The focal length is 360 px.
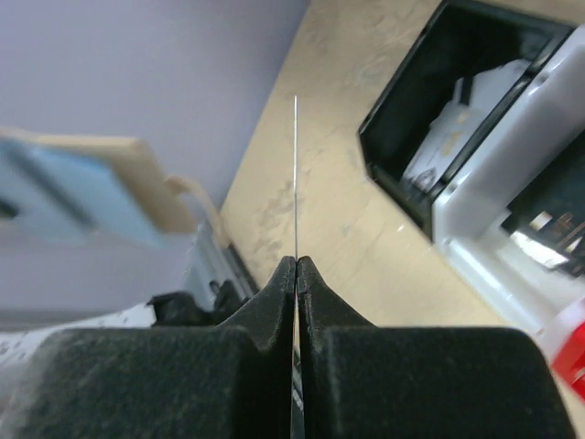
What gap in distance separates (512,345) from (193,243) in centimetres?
84.1

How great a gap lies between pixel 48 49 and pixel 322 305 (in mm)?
641

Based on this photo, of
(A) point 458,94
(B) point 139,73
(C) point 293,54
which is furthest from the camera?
(C) point 293,54

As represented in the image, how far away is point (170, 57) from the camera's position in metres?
0.609

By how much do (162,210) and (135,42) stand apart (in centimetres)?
47.7

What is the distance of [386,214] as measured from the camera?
0.411 m

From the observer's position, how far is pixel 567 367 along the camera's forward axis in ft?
0.720

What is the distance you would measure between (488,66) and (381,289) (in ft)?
0.810

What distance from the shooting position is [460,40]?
0.323 meters

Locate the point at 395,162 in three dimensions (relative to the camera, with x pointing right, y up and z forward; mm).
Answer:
(114, 62, 394)

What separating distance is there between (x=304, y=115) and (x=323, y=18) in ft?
0.534

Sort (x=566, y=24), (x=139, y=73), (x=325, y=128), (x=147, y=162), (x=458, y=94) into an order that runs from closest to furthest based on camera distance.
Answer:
1. (x=147, y=162)
2. (x=566, y=24)
3. (x=458, y=94)
4. (x=325, y=128)
5. (x=139, y=73)

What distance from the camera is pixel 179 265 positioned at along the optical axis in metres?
0.838

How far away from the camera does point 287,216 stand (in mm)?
567

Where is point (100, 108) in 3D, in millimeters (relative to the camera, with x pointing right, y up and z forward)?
(-322, 186, 604)

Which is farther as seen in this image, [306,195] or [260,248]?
[260,248]

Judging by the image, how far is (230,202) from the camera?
740mm

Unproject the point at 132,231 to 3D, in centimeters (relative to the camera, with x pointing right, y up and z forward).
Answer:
(-10.7, -0.8, 24.1)

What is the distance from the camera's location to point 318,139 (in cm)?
54.0

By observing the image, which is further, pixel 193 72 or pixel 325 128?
pixel 193 72

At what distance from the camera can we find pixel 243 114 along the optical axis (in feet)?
2.324

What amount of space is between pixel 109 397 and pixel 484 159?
27.5 cm

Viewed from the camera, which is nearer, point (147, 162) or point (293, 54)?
point (147, 162)
